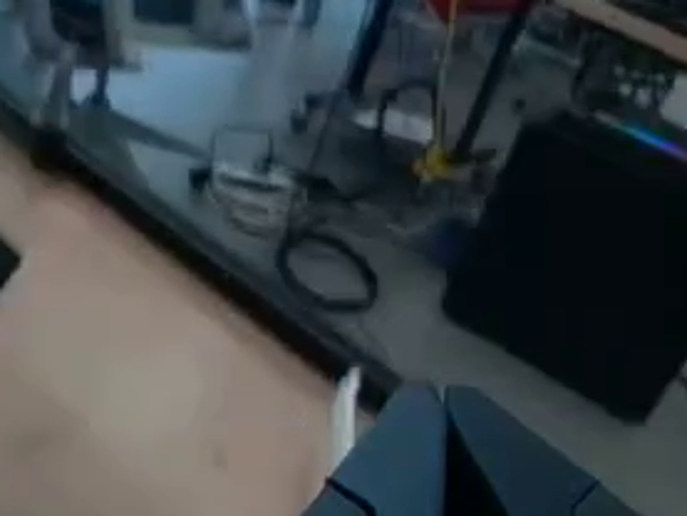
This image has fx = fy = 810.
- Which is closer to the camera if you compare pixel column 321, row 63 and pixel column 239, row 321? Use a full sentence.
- Comparing pixel column 321, row 63 with pixel column 239, row 321, the nearer to the camera is pixel column 239, row 321.
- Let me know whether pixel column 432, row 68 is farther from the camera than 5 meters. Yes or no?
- No.
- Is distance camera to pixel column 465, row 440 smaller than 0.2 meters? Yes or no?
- Yes.
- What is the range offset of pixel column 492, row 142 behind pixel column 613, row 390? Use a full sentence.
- The front-to-back separation from pixel column 613, row 390 back to pixel column 492, row 142 is 1.20 meters.
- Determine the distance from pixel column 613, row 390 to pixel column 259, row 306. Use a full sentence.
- The vector from pixel column 613, row 390 to pixel column 259, row 306 has a length of 1.69 meters.
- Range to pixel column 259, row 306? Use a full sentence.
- The distance between the lens and pixel column 259, row 306 is 0.47 meters.
